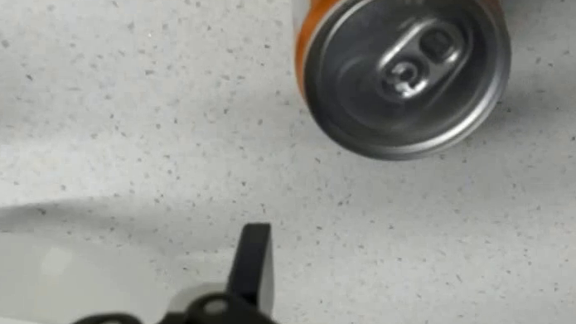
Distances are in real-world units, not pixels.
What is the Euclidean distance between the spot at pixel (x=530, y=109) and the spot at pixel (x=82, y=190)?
22.2cm

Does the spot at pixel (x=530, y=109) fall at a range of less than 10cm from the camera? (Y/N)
N

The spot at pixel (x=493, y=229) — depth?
32.7cm

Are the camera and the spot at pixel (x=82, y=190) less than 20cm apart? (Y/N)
N

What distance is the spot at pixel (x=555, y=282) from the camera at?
35.4cm

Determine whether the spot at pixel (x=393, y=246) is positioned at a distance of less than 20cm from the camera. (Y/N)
N

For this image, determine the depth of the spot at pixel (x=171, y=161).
29.8cm

